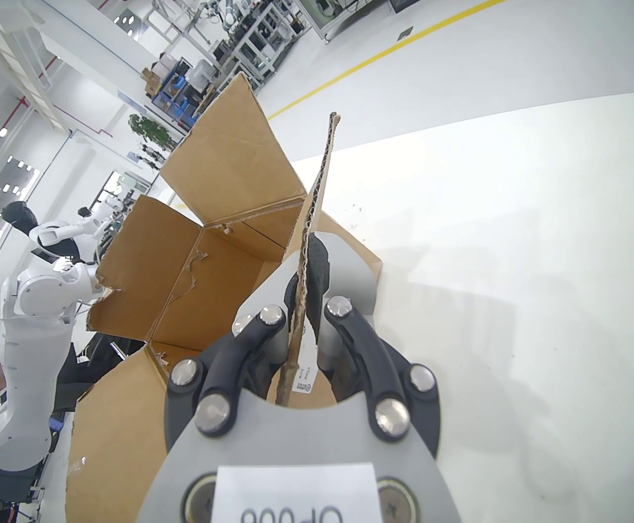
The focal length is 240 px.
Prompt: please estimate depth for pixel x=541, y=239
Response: The distance between the lens and pixel x=541, y=239 is 21.5 centimetres.

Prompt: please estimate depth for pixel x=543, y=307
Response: The distance between the lens and pixel x=543, y=307 is 19.4 centimetres.

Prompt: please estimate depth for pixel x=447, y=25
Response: The distance between the lens and pixel x=447, y=25 is 144.6 centimetres.

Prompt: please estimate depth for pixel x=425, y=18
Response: The distance between the lens and pixel x=425, y=18 is 165.7 centimetres.

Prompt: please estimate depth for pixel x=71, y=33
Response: The distance between the lens and pixel x=71, y=33 is 392.4 centimetres.

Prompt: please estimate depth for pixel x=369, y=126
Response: The distance between the lens and pixel x=369, y=126 is 156.6 centimetres.

